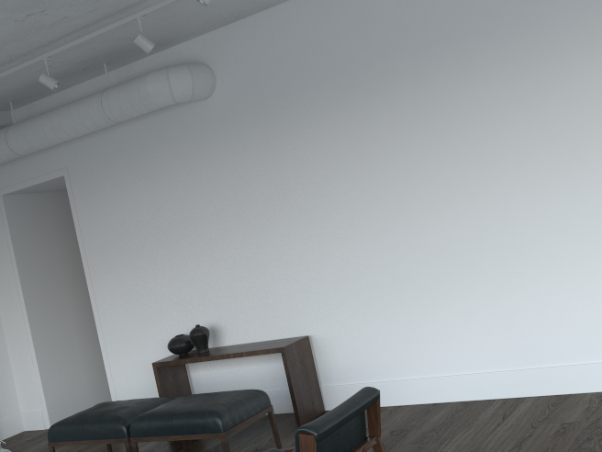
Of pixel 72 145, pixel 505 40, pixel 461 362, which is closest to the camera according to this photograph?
pixel 505 40

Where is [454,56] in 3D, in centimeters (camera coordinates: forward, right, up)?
(569, 107, 119)

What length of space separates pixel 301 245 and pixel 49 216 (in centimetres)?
355

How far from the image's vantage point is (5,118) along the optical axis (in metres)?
7.99

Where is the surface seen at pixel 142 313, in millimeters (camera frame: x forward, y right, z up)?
(7469, -1456, -805)

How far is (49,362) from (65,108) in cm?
284

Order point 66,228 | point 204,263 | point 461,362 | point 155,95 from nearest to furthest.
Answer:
point 461,362 < point 155,95 < point 204,263 < point 66,228

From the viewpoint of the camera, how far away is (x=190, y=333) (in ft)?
22.5

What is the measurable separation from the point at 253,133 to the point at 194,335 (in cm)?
176

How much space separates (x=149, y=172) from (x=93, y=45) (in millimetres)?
1339

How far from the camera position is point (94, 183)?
7586 millimetres

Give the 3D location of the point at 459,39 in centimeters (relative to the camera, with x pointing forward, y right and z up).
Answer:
(566, 110, 129)

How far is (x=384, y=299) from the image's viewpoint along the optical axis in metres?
6.20

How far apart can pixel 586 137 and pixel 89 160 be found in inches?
176

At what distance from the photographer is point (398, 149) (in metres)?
5.99

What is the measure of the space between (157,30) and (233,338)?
263 centimetres

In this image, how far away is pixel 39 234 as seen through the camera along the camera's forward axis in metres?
8.60

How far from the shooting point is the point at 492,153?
18.5 ft

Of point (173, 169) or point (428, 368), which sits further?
point (173, 169)

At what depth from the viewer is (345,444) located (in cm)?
371

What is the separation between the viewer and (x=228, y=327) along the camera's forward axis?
6.98 metres

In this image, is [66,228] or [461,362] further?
[66,228]

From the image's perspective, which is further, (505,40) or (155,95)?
(155,95)
